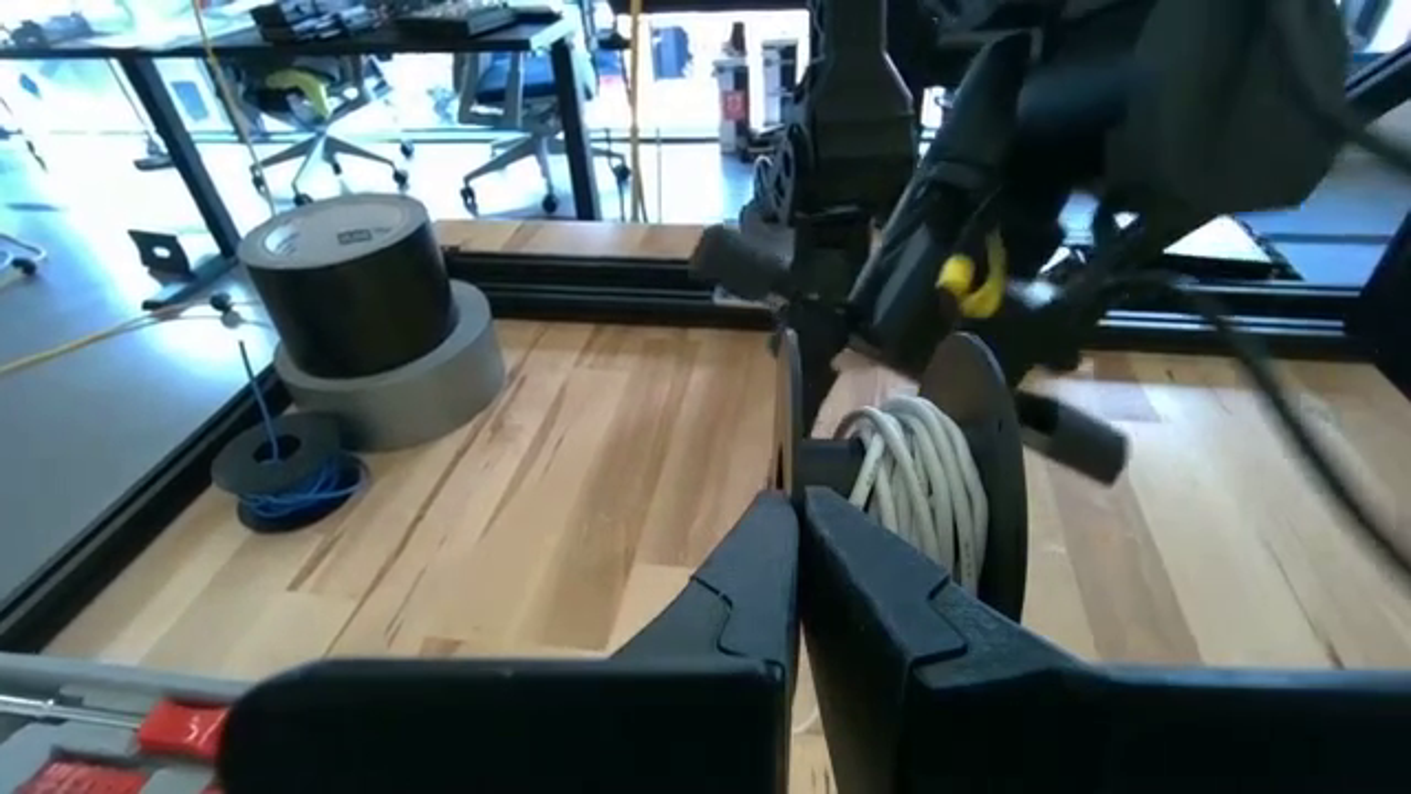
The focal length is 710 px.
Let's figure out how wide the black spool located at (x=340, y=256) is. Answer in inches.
About 4.0 inches across.
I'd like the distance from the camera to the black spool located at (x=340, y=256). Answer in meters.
Estimated at 0.395 meters.
